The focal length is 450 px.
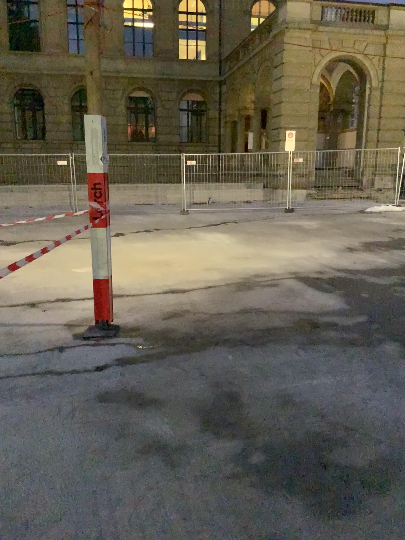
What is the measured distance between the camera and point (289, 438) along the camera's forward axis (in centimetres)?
257

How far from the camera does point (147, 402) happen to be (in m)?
3.01

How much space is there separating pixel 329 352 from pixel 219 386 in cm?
107

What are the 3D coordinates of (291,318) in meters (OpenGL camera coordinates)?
(0.91, -0.56, -4.57)

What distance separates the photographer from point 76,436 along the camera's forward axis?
2648 millimetres

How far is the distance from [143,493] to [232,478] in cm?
44

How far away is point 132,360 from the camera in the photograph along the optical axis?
12.1ft

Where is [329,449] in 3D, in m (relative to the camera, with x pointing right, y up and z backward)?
(0.70, -1.02, -2.46)

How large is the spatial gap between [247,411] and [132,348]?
1409mm

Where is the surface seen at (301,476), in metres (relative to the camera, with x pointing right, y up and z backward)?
(0.50, -1.07, -2.25)

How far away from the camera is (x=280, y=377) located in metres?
3.31

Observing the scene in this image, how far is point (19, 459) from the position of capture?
2.45 meters

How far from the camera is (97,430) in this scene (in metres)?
2.70

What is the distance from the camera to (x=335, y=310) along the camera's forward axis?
15.6 feet

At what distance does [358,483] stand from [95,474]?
4.35 feet

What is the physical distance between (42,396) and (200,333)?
5.28 ft

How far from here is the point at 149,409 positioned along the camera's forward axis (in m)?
2.93
